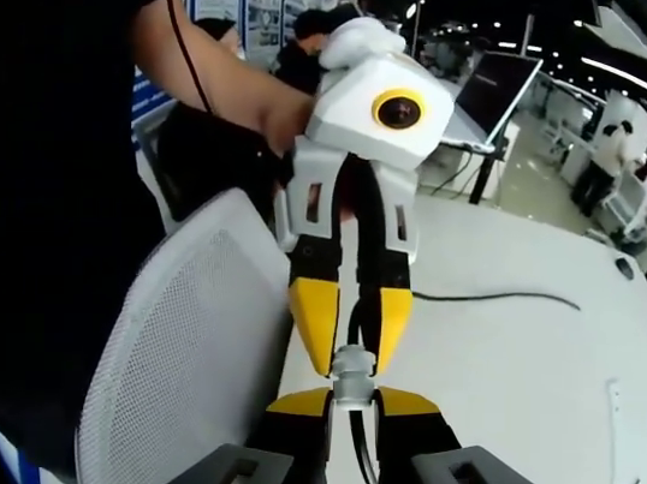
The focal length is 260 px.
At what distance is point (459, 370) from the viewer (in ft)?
0.864

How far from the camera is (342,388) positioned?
0.102 m

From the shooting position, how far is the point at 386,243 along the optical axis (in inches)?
5.61

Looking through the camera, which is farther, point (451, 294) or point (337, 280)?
point (451, 294)

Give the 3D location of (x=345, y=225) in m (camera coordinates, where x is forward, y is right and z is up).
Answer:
(0.465, 0.040, 0.031)

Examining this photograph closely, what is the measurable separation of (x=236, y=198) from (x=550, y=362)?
513mm

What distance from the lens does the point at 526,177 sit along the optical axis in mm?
2316

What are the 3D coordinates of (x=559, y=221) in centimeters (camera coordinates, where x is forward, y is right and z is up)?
(173.5, 235.1, 28.5)

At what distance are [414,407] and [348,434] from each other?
0.208 m

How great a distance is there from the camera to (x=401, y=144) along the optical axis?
0.138 metres

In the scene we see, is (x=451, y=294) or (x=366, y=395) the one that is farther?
(x=451, y=294)

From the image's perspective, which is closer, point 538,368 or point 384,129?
point 384,129

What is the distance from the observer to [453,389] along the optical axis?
246 mm

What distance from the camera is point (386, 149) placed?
14.4 cm

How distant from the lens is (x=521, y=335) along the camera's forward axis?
0.941 ft

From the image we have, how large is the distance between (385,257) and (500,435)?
29.7 centimetres

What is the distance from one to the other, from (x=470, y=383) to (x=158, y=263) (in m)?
0.386

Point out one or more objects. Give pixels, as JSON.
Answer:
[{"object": "thin black cable", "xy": [364, 450]}]
